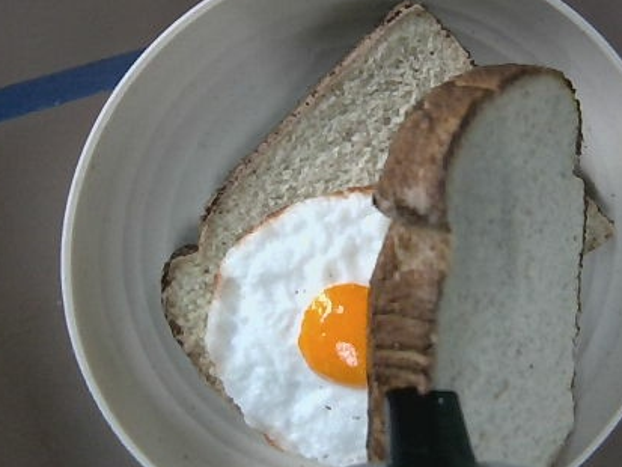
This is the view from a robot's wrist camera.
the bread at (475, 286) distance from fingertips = 3.6 cm
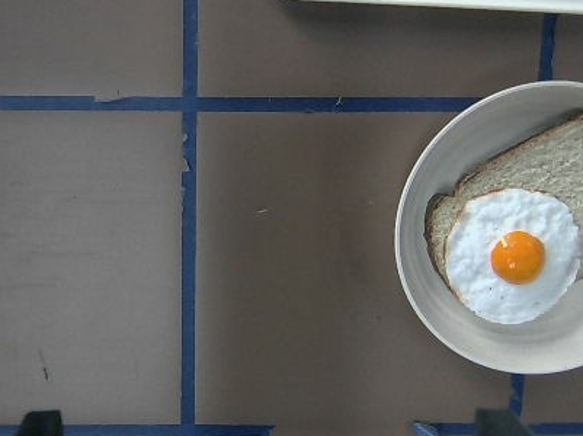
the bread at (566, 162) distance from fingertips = 37.0 cm
